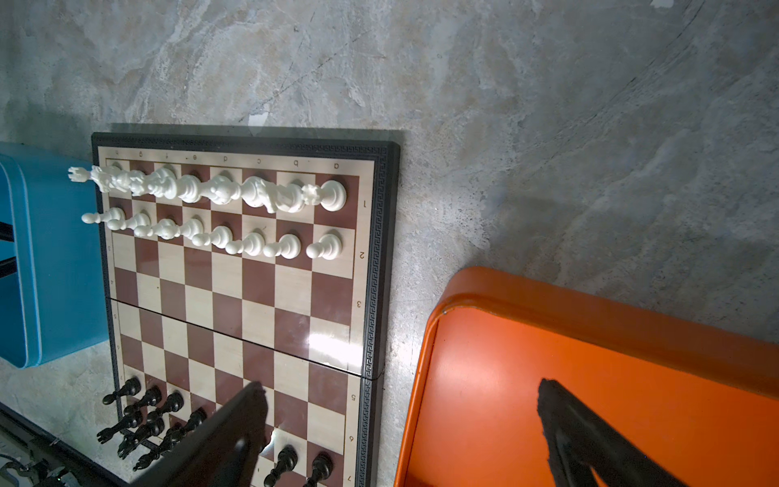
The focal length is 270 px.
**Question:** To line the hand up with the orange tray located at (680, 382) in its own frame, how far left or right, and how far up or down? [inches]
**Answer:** Right: 5.7 in, then down: 1.5 in

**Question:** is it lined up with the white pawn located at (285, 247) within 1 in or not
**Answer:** No

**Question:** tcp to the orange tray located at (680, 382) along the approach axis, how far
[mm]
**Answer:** 31 mm

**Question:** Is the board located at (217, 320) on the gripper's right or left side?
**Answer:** Left

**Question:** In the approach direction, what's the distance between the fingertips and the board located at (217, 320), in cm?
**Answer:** 11.2 cm

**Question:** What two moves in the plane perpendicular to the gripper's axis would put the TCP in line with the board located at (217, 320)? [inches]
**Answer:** Left: 5.8 in, then down: 2.7 in

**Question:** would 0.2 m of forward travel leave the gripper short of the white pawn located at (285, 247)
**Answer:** No

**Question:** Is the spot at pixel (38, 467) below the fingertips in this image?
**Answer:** Yes

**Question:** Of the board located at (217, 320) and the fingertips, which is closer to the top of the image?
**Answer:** The board located at (217, 320)

